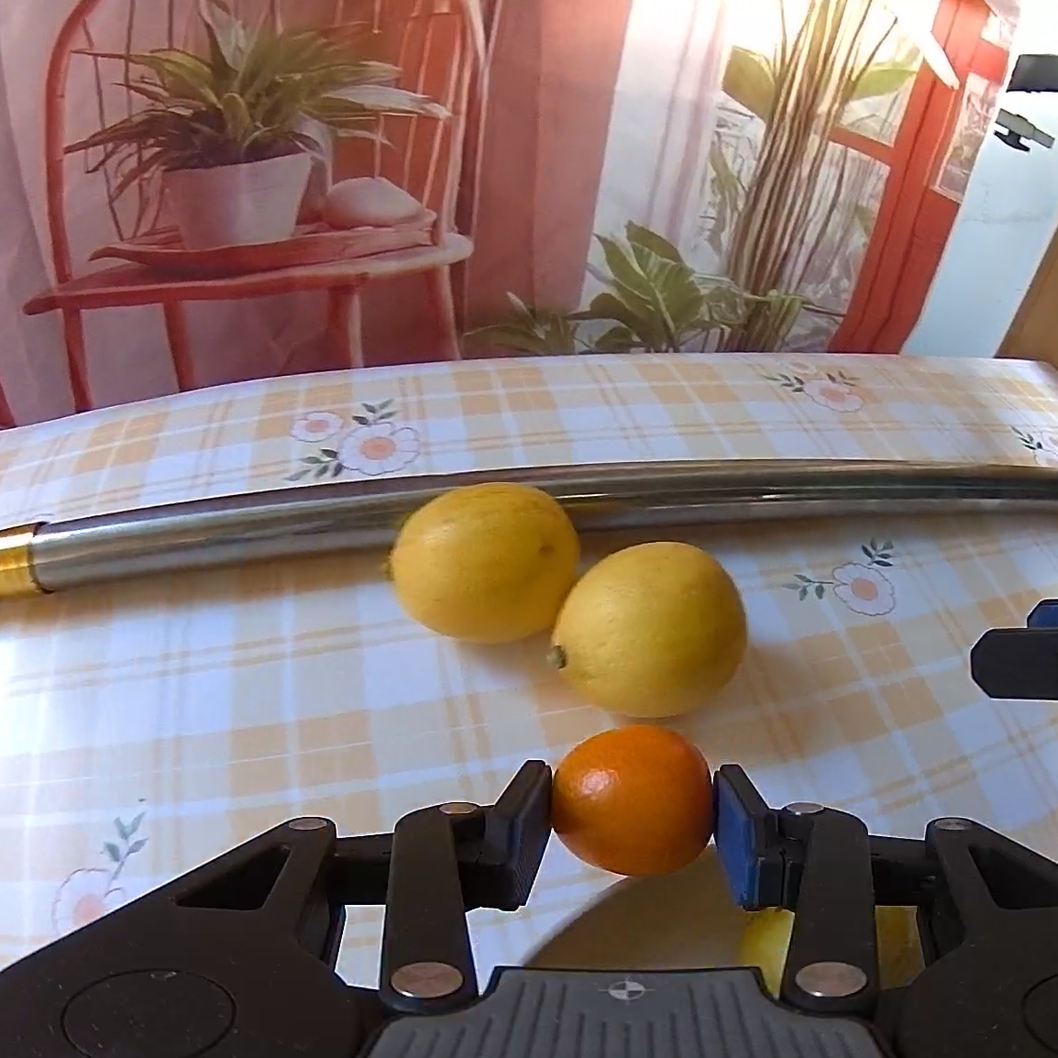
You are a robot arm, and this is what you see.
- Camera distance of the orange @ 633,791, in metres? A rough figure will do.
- 0.13 m
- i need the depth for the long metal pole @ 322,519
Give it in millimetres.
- 236 mm
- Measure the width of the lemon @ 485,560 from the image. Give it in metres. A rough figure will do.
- 0.06 m
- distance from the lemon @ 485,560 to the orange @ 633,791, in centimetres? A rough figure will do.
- 10 cm
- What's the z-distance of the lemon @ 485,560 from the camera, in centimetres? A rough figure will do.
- 21 cm
